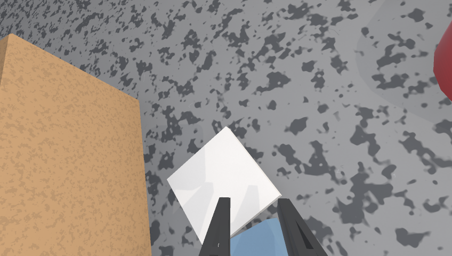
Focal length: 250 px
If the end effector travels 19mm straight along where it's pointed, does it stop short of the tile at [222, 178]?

Yes.

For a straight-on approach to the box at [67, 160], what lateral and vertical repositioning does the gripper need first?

93mm to the left, then 1mm up.

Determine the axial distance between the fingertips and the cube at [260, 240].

Roughly 7mm.

